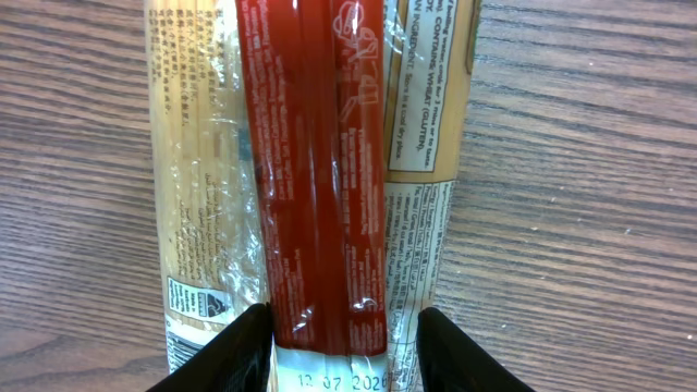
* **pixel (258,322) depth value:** 8.3 cm.
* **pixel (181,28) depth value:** 7.8 cm.
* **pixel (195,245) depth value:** 9.2 cm.
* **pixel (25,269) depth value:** 14.0 cm.
